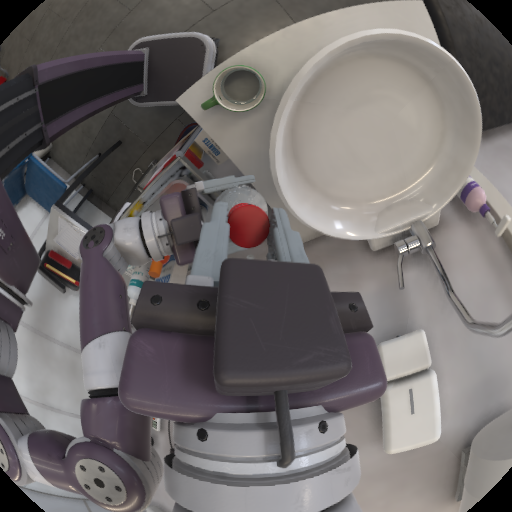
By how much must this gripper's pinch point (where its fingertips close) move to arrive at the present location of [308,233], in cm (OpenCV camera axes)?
(17.3, -4.3, 46.2)

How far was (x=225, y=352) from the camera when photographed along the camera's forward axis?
0.036 m

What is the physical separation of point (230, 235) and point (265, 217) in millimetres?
30

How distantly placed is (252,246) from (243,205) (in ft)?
0.106

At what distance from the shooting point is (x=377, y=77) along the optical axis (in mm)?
214

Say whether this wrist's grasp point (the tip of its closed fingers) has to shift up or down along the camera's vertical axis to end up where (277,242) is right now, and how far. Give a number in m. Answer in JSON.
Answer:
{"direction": "down", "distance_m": 0.020}

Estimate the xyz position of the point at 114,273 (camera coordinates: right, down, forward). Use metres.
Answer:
(-0.165, 0.020, 0.192)

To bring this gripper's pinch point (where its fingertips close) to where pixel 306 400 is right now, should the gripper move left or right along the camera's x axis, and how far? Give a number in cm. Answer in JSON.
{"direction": "right", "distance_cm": 2.1}

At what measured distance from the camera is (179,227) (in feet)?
0.712

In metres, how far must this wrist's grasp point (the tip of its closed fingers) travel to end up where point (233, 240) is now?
0.021

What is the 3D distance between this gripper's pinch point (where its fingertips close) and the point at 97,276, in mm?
178

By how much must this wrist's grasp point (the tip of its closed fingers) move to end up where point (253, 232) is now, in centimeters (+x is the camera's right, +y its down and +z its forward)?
(0.4, 1.1, -0.4)

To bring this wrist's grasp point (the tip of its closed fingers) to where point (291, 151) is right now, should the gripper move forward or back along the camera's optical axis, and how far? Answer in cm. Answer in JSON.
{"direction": "forward", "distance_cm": 19.9}

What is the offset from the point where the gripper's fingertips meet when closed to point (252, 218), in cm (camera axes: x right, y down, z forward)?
(0.3, 0.1, -0.8)

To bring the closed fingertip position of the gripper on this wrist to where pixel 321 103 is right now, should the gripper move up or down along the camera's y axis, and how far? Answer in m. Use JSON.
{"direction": "up", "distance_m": 0.251}

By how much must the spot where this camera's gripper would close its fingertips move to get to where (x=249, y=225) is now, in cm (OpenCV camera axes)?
(0.1, 0.6, -0.6)

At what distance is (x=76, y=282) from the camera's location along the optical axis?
902 mm

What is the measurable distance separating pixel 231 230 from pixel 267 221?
28 millimetres

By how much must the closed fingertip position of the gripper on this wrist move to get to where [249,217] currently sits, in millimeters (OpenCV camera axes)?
(1, 0, -8)

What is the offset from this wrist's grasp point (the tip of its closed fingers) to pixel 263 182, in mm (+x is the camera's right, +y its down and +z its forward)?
(25, -153, 315)
